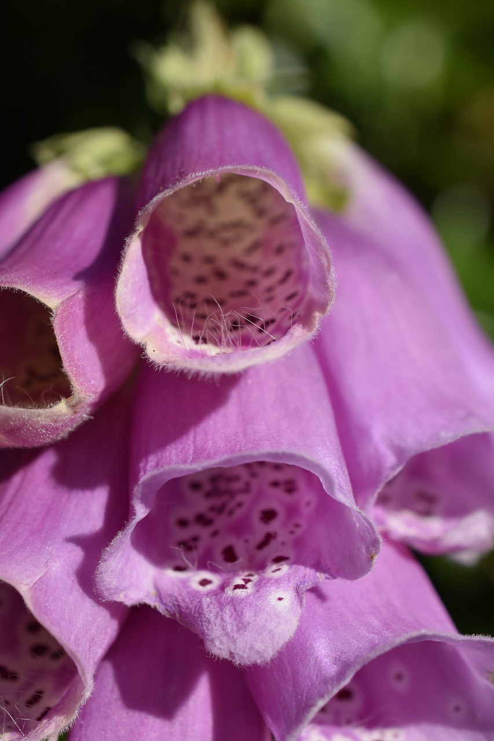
Let's figure out how wide the flower tube near 237,506 is. Give it in mm. Return JSON.
Answer:
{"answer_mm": 28}
